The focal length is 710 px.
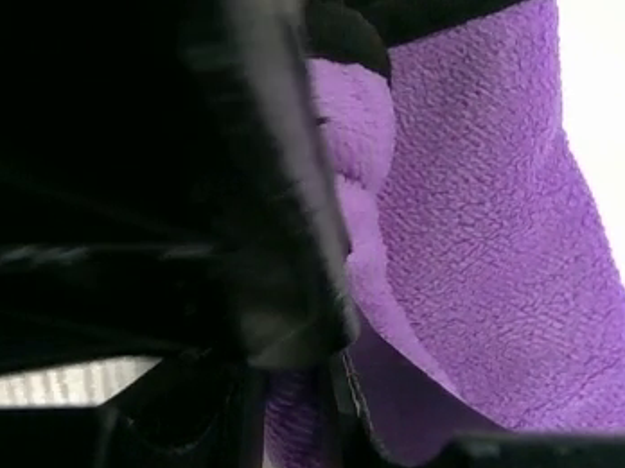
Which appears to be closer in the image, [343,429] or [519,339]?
[343,429]

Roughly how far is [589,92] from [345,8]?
0.083 metres

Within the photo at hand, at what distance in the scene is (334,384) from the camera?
0.091m

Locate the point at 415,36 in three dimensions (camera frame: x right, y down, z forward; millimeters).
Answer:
(20, -39, 139)

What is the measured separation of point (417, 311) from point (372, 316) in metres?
0.027

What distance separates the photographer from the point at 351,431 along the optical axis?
0.074 m

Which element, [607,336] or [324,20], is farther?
[607,336]

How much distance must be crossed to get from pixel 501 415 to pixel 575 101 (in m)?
0.080

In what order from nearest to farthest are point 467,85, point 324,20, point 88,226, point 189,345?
point 88,226, point 189,345, point 324,20, point 467,85

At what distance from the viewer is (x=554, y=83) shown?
0.148 meters

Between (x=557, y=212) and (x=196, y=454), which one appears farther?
(x=557, y=212)

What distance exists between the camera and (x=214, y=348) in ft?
0.259

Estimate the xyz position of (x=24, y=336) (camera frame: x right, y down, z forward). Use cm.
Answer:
(-2.7, 0.9, 6.5)

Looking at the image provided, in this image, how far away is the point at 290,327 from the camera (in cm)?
7.8

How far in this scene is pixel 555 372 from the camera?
0.154 metres

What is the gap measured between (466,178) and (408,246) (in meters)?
0.019

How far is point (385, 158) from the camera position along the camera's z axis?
0.438 ft

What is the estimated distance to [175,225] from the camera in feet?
0.192

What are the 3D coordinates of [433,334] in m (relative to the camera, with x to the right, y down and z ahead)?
(0.026, 0.022, 0.153)

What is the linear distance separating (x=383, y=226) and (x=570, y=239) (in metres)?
0.044

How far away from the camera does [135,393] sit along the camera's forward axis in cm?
8.6

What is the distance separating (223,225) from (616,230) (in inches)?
5.76

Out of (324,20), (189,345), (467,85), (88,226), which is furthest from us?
(467,85)
